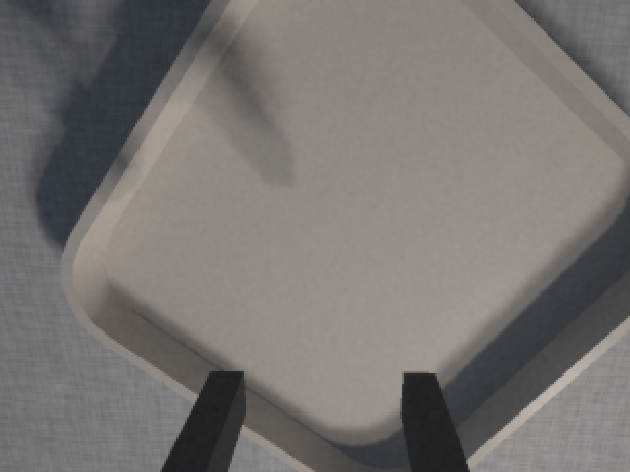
Is the tray at <374, 200> at a shallower depth than pixel <200, 29>? Return a boolean.
Answer:
False
How far do you reckon the tray at <374, 200> is from pixel <35, 50>? Measure in centimetres. Digits only.
Answer:
14
Estimate the distance from the camera to pixel <276, 349>. Measure in centimetres. Digits only.
Answer:
22
What depth does the camera see pixel <514, 9> at? Measure in centimetres. Digits only.
Answer:
15
Give the depth of pixel <122, 298> relative to the camera. Measure in centimetres. Digits only.
Answer:
22
Determine whether pixel <35, 50> is positioned at a distance of less than 9.3cm from the camera. Return a boolean.
Answer:
False
Camera distance of pixel <163, 132>? Measure in centimetres. Digits only.
Answer:
19
